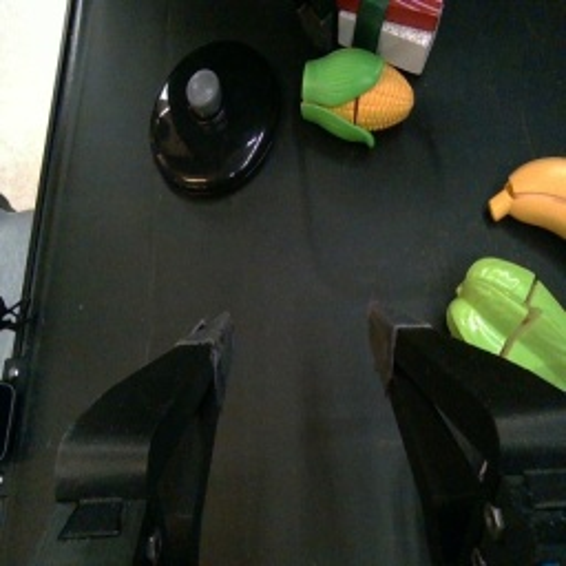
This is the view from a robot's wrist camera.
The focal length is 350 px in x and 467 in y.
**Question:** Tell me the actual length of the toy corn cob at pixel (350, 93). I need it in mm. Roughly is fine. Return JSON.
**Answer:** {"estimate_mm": 74}

